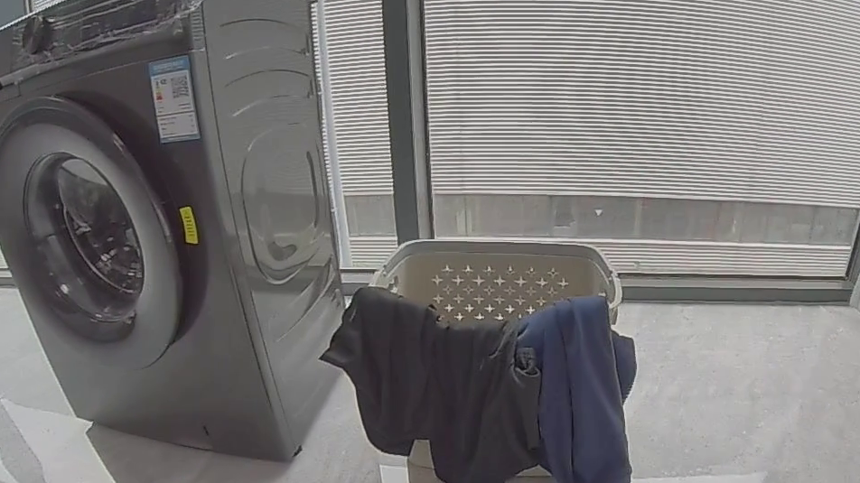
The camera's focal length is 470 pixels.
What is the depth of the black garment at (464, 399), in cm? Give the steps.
Actual size: about 27.2 cm
Edge pixels: (345, 371), (536, 417)
Size in the image = sqrt((536 - 345)^2 + (417 - 371)^2) = 196 px
Distance = focal length * actual size / size in the image = 470 * 27.2 / 196 = 65.2 cm
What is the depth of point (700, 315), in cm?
129.0
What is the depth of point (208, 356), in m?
0.70
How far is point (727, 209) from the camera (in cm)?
132.2
